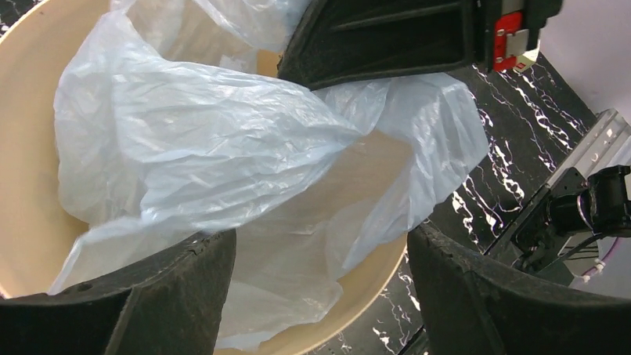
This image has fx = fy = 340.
The sideways direction that takes the gripper away from the trash bin seen at (40, 230) is right.
Moving the trash bag seen at (206, 148) over to the trash bin seen at (40, 230) requires a horizontal shift in the frame to the left.
Toward the trash bin seen at (40, 230), the trash bag seen at (206, 148) must move in the image in this vertical direction: down.
the trash bin seen at (40, 230) is the destination; in depth from the camera, the trash bag seen at (206, 148) goes farther
